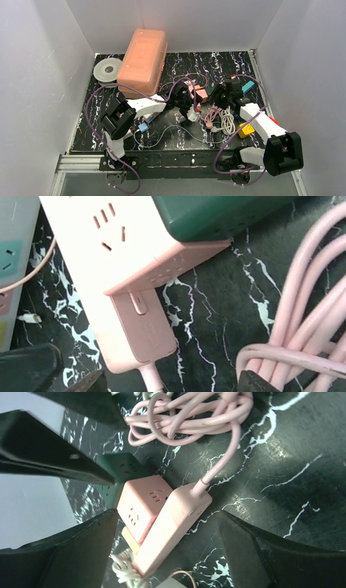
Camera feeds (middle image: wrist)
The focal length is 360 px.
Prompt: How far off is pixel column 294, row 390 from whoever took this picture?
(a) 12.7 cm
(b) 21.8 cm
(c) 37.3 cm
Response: b

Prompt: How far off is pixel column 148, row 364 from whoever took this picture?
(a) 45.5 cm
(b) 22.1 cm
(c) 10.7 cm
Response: b

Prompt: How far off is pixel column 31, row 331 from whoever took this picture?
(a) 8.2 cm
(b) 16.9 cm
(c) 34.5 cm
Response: c

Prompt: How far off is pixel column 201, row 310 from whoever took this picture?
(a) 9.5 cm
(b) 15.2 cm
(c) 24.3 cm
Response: c

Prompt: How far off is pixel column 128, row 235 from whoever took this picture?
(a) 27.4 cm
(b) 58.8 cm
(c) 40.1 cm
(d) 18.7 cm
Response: d

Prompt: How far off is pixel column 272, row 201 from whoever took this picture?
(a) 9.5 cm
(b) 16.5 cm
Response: b

